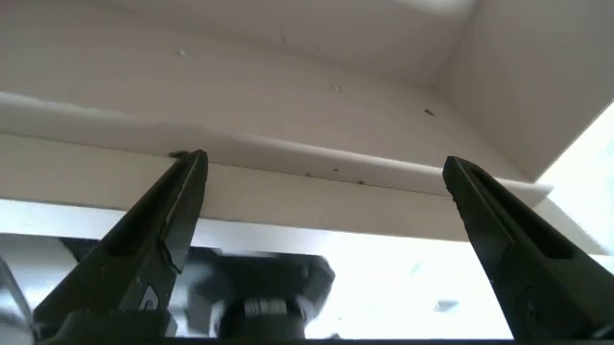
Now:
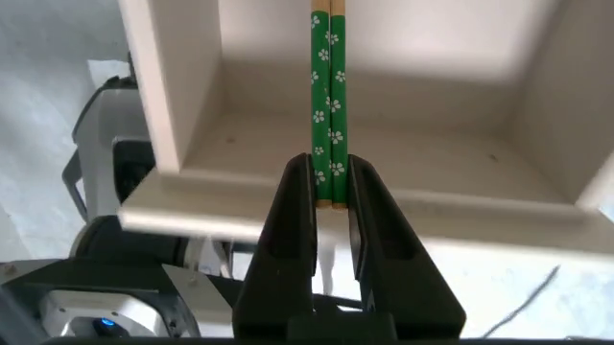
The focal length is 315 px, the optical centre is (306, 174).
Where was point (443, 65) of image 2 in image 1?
out of view
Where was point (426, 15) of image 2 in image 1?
out of view
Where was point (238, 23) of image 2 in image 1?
out of view
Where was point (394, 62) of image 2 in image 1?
out of view
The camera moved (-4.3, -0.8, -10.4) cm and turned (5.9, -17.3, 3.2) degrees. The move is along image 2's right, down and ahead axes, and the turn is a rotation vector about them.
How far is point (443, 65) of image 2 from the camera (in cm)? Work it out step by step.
Match in image 1: out of view, so can't triangulate
Estimated depth ≈ 33.3 cm
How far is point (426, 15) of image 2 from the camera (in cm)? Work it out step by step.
Match in image 1: out of view, so can't triangulate
Estimated depth ≈ 30.8 cm
